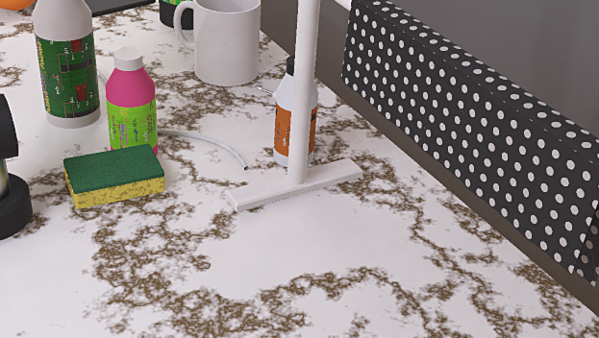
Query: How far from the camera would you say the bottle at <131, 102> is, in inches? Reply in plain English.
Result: The camera is separated from the bottle at <131, 102> by 32.8 in.
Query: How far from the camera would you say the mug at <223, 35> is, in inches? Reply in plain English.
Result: The camera is separated from the mug at <223, 35> by 39.4 in.
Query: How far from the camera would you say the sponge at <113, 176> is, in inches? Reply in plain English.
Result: The camera is separated from the sponge at <113, 176> by 32.0 in.
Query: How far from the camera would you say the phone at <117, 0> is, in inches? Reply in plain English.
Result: The camera is separated from the phone at <117, 0> by 48.7 in.
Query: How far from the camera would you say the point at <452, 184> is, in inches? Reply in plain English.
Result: The camera is separated from the point at <452, 184> by 52.1 in.
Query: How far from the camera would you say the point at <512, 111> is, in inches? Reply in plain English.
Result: The camera is separated from the point at <512, 111> by 19.7 in.
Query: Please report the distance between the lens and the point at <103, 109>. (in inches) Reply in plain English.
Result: Seen from the camera, the point at <103, 109> lies at a depth of 38.3 in.
